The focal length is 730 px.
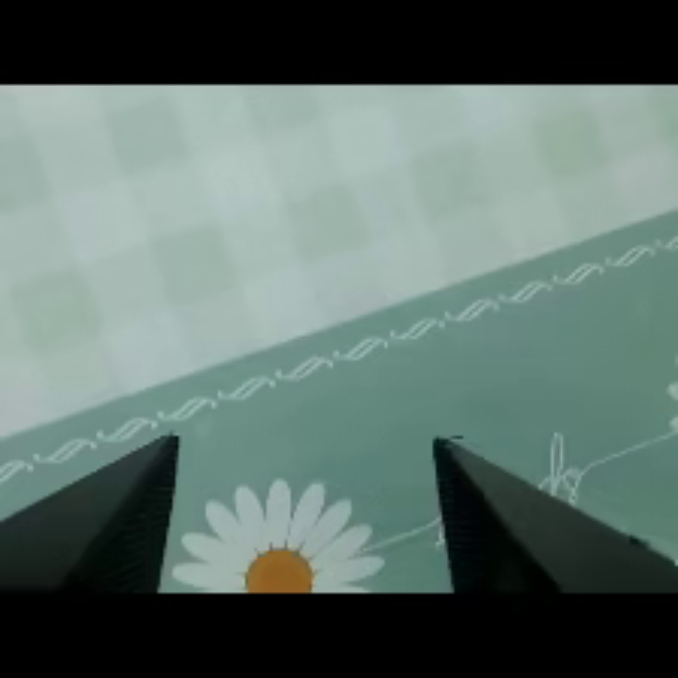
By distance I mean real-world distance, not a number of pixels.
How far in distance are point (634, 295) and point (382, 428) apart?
0.572ft

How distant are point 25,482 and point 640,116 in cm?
41.7

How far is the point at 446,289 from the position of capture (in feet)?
1.390

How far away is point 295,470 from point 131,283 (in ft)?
0.453

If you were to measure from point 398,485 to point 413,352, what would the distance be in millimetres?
77

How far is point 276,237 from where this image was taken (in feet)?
1.345

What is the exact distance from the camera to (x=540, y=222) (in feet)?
1.419

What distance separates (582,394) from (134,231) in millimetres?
277

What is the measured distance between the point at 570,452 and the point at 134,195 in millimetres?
292

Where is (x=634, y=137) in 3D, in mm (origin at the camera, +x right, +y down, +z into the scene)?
(194, -130, 443)

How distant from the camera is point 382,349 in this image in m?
0.418

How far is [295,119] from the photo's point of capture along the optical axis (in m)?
0.413

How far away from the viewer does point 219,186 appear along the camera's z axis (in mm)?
406

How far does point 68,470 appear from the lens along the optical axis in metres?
0.395

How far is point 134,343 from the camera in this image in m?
0.399

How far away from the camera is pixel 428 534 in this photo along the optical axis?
0.421m

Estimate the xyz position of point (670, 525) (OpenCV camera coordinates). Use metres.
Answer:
(0.215, 0.106, 0.440)

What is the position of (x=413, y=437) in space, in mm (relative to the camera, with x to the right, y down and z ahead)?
(56, 50, 420)
